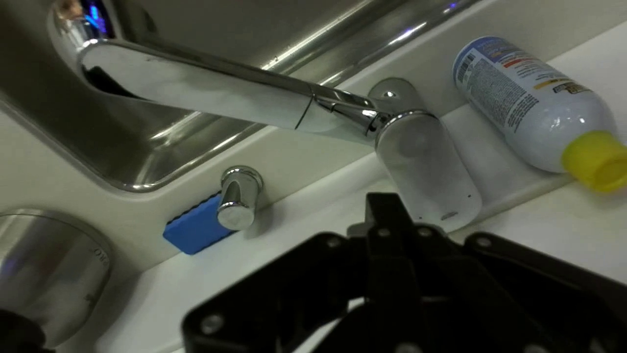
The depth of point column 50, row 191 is 0.450 m.
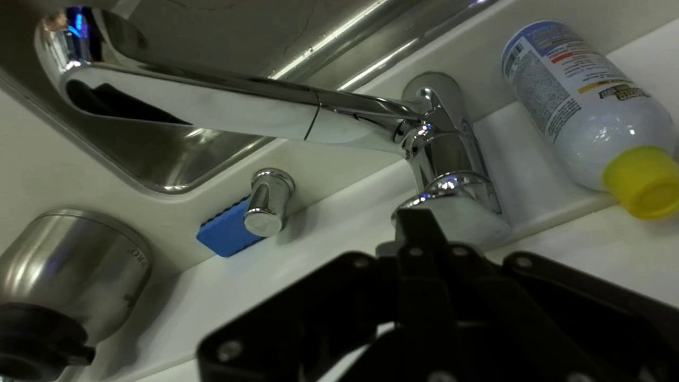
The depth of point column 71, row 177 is 0.478 m.
